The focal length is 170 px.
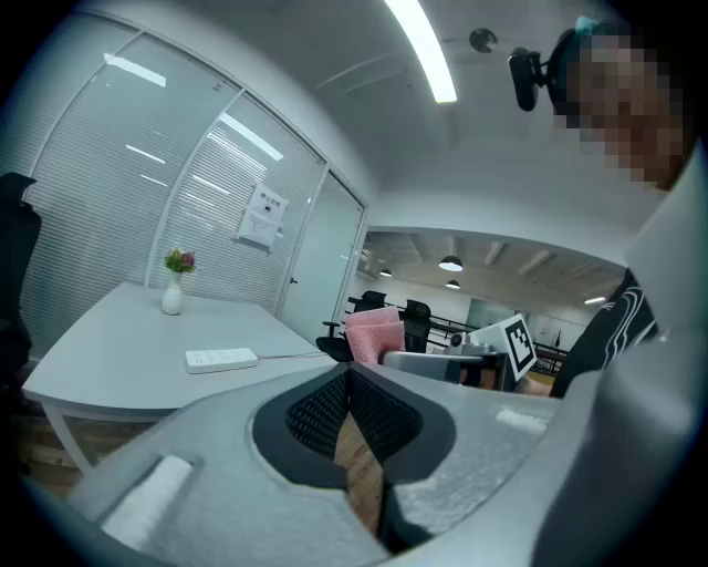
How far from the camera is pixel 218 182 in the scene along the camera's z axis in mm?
903

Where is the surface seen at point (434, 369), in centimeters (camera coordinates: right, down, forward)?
(7.5, 8.3, 13.8)

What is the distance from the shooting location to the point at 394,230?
2415 millimetres

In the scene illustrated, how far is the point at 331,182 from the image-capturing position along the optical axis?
1.879 m

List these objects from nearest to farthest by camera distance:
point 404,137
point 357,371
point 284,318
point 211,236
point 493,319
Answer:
point 357,371, point 211,236, point 284,318, point 404,137, point 493,319

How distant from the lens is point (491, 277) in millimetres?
4418

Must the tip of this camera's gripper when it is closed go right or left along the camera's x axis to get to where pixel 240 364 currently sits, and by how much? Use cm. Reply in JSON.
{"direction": "left", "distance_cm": 37.5}

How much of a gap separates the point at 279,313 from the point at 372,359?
5.379ft

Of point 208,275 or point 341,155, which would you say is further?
point 341,155

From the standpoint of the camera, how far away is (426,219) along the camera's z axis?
83.40 inches

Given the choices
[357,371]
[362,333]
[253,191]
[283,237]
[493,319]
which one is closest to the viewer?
[357,371]

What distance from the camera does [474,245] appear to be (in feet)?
13.649

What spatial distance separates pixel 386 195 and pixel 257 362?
2.793m

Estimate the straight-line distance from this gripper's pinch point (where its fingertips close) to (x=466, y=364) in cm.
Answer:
11.5

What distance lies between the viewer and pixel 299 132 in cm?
125.4

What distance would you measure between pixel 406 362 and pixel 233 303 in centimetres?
134.9

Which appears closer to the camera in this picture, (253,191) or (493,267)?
(253,191)

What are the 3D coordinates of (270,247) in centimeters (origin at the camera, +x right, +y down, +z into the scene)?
(-74.9, -30.4, 138.5)

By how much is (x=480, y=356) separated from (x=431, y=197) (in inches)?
101.74

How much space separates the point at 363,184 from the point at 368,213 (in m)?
0.445

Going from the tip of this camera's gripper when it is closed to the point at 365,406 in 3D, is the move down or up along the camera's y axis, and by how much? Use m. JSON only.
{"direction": "down", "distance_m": 0.021}

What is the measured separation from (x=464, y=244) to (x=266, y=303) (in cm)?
510.5

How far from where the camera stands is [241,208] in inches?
43.41

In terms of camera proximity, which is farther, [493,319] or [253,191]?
[493,319]

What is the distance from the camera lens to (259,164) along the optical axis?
110.5cm

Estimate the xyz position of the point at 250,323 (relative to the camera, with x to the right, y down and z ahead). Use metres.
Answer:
(-0.591, 0.242, 0.848)

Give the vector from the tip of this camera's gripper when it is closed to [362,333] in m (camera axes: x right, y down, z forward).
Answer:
(0.000, -0.003, 0.046)
